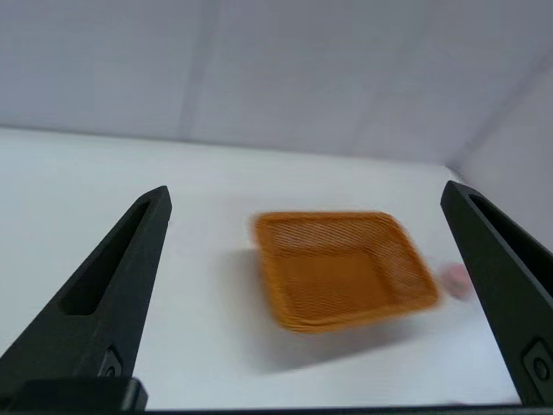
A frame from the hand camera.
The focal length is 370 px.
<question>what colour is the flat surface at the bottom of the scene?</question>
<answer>White</answer>
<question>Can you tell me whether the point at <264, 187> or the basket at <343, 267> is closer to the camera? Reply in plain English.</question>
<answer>Between the point at <264, 187> and the basket at <343, 267>, the lens is nearest to the basket at <343, 267>.</answer>
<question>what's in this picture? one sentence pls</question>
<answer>An orange-brown woven basket sits between two dark gripper fingers, with a small pinkish object partly hidden behind the right finger.</answer>
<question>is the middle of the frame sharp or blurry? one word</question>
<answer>Blurry</answer>
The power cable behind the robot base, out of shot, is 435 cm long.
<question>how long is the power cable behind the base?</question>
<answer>The power cable is 435 cm long.</answer>
